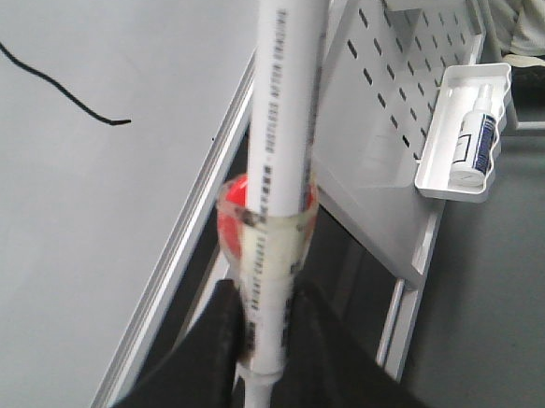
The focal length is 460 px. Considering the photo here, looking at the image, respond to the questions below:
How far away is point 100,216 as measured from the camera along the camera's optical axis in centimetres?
24.4

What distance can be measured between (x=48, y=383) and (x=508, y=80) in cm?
62.0

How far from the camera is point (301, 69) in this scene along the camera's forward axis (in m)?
0.092

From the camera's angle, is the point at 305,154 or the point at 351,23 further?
the point at 351,23

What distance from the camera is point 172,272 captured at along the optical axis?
28.1cm

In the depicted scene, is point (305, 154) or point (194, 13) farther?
point (194, 13)

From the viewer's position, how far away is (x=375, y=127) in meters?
0.501

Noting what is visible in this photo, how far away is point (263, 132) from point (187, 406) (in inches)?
2.14

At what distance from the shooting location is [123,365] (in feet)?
0.869

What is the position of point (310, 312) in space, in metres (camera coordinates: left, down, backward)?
(-0.008, 0.022, -0.096)

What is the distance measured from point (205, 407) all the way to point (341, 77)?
0.405 metres

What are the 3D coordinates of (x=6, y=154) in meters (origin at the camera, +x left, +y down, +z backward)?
(0.118, -0.022, -0.204)

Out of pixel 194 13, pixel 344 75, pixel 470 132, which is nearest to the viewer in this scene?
pixel 194 13

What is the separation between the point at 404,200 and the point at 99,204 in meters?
0.426

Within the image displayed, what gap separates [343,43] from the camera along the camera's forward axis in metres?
0.434

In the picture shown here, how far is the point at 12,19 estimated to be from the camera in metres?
0.201

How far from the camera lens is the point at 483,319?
94.0 centimetres

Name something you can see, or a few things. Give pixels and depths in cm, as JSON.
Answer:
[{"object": "spray bottle", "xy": [476, 143], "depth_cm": 56.8}, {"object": "small white tray", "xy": [460, 165], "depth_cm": 56.6}, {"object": "white perforated panel", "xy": [381, 136], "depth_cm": 51.5}]
